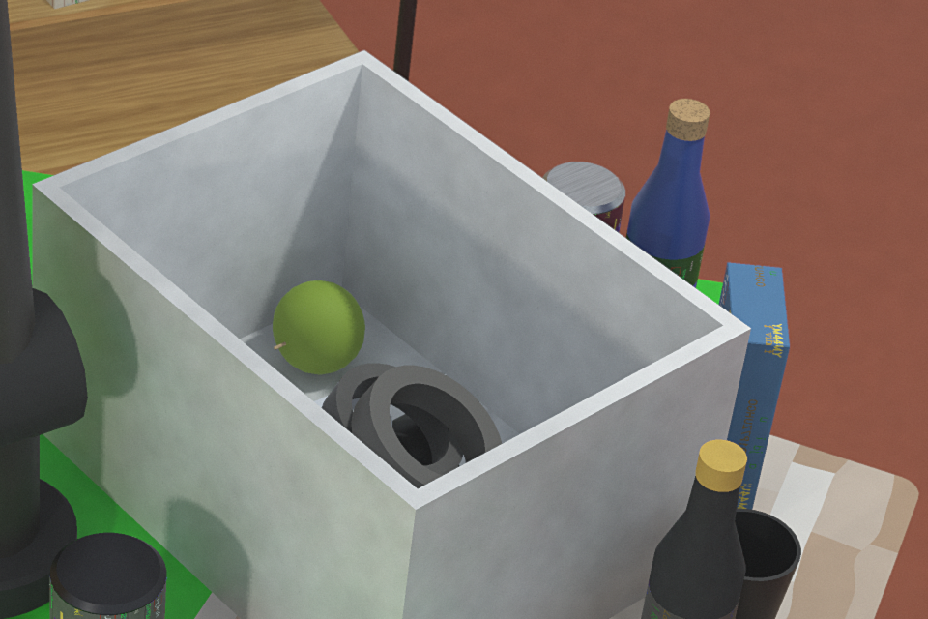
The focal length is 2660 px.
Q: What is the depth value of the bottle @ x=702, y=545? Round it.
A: 1.7 m.
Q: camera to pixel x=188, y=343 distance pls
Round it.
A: 1.7 m.
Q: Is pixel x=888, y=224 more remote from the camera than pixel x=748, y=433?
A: Yes.
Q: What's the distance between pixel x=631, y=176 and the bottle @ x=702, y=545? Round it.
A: 1.9 m.
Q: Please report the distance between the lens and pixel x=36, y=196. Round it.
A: 1.8 m.
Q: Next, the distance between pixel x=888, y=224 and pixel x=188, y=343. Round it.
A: 2.0 m.
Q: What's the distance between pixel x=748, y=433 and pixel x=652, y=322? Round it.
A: 0.1 m.
